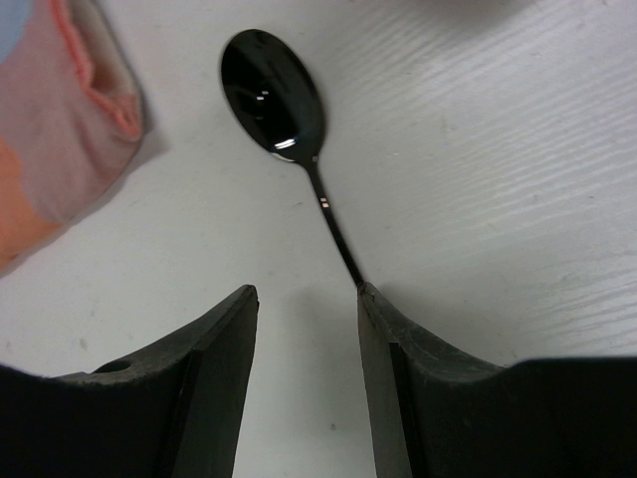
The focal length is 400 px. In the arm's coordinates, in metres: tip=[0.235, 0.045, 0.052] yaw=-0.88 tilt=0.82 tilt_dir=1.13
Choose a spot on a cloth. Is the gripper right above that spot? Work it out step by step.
Cloth: at (70, 99)
Going straight down, the gripper lands at: (334, 276)
Offset right in the image ≈ -0.118 m
Offset up in the image ≈ 0.082 m
Image right, in the arm's axes = (cos(yaw), sin(yaw)) = (cos(-0.88), sin(-0.88)) = (0.637, -0.771)
Image up, in the arm's axes = (-sin(yaw), cos(yaw)) = (0.771, 0.637)
Move = offset right × image right + offset up × image up = -0.118 × (0.637, -0.771) + 0.082 × (0.771, 0.637) = (-0.012, 0.143) m
Target = tip + move = (0.235, 0.045) + (-0.012, 0.143) = (0.223, 0.188) m
Distance to move = √((-0.012)² + 0.143²) = 0.144 m
Lined up (within 0.02 m)? 0.144 ≥ 0.02, so no
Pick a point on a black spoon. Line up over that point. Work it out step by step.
Black spoon: at (269, 85)
Going straight down, the gripper lands at: (334, 276)
Offset right in the image ≈ -0.019 m
Offset up in the image ≈ 0.079 m
Image right, in the arm's axes = (cos(yaw), sin(yaw)) = (cos(-0.88), sin(-0.88)) = (0.637, -0.771)
Image up, in the arm's axes = (-sin(yaw), cos(yaw)) = (0.771, 0.637)
Move = offset right × image right + offset up × image up = -0.019 × (0.637, -0.771) + 0.079 × (0.771, 0.637) = (0.049, 0.065) m
Target = tip + move = (0.235, 0.045) + (0.049, 0.065) = (0.284, 0.110) m
Distance to move = √(0.049² + 0.065²) = 0.081 m
Lined up already (within 0.02 m)? 0.081 ≥ 0.02, so no
